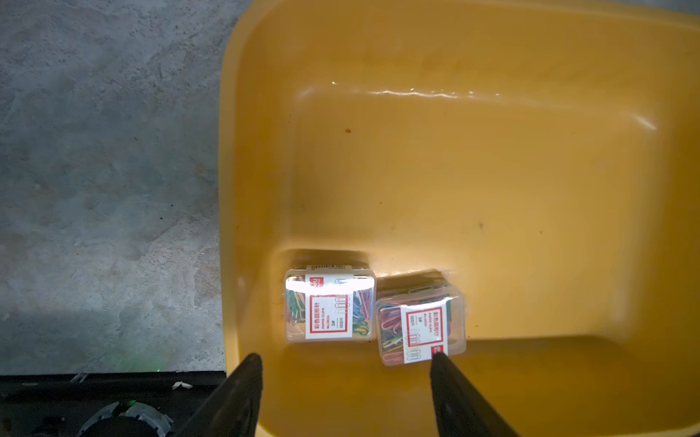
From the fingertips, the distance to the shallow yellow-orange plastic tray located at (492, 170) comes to 18.6 cm.
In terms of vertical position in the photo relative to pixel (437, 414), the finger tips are further up.
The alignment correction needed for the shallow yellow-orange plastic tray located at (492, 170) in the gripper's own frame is 12.2 cm to the right and 3.3 cm up.
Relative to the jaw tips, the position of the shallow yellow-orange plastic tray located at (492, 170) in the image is higher.
